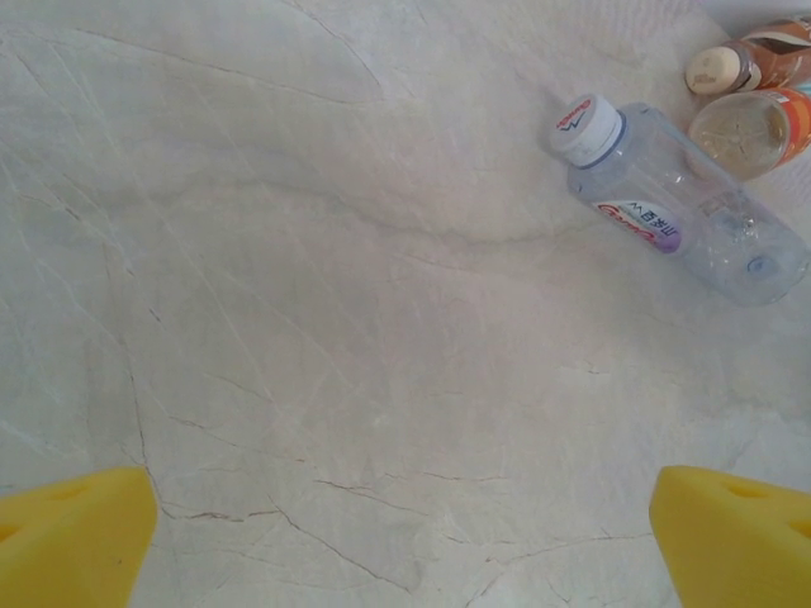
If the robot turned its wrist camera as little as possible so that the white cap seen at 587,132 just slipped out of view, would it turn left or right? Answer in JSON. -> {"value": "left"}
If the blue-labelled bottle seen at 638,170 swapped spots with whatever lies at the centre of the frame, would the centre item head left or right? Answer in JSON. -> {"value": "right"}
